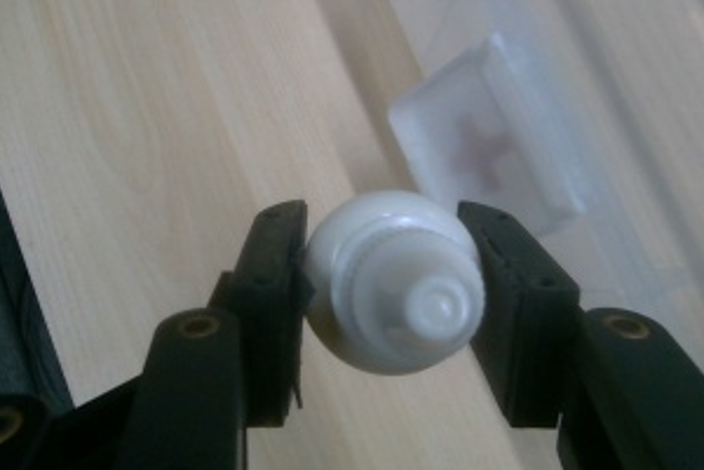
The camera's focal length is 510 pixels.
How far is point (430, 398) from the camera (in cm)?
23.9
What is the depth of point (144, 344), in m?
0.24
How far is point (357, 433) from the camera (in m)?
0.23
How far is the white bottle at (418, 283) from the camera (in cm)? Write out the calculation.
Actual span ≈ 2.8 cm
Edge pixels: (310, 283), (482, 283)
Span in pixels = 482 - 310 = 172 px
Depth = focal length · actual span / span in pixels = 510 · 2.8 / 172 = 8.3 cm
